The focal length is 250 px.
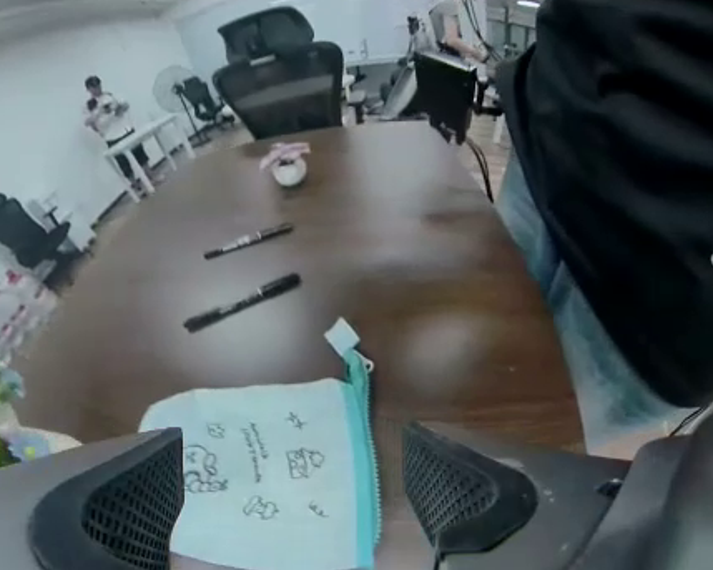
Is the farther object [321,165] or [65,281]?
[65,281]

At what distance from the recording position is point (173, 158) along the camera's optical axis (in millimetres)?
2989

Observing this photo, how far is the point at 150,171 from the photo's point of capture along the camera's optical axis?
2.512 metres

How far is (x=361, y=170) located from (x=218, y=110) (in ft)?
16.677

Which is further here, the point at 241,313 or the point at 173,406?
the point at 241,313

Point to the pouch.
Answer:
(265, 507)

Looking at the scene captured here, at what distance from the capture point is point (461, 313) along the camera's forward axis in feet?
0.831

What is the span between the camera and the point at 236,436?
0.559ft

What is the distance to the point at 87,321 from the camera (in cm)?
25.1

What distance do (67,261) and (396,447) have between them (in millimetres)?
3412

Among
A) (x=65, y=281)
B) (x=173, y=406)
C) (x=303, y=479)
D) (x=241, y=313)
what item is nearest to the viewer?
(x=303, y=479)

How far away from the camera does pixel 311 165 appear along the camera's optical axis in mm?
506

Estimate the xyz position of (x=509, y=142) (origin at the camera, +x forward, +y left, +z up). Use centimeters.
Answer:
(250.8, -172.5, 155.3)

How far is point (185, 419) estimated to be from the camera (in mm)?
174

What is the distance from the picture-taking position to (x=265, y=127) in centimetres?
97.0

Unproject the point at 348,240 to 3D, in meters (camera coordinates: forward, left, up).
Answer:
(0.333, 0.010, 0.059)

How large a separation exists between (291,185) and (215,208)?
154 millimetres

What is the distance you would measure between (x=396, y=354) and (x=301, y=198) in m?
0.310
